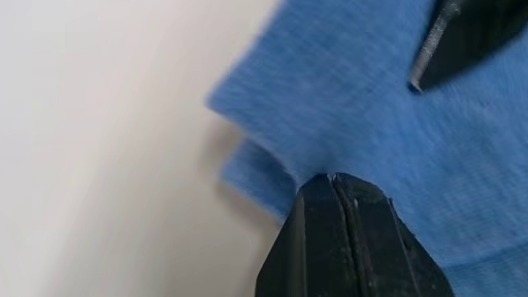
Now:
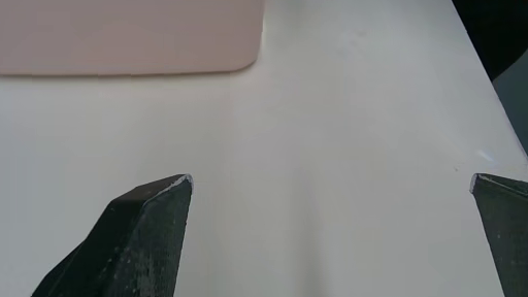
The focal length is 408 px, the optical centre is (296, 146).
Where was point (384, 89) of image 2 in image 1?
out of view
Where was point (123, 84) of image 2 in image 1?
out of view
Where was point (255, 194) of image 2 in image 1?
out of view
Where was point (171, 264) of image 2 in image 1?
on the gripper
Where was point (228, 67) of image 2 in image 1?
out of view
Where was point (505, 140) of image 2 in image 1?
out of view
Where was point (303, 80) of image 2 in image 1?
out of view
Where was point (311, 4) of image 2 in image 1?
out of view
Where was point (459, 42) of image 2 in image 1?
out of view
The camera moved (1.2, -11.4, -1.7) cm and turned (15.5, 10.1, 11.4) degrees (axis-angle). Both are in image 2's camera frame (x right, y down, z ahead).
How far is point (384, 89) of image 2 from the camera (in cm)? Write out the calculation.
Match in image 1: out of view, so can't triangulate
Depth ≈ 32.3 cm
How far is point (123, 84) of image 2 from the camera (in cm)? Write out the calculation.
Match in image 1: out of view, so can't triangulate
Depth ≈ 31.3 cm
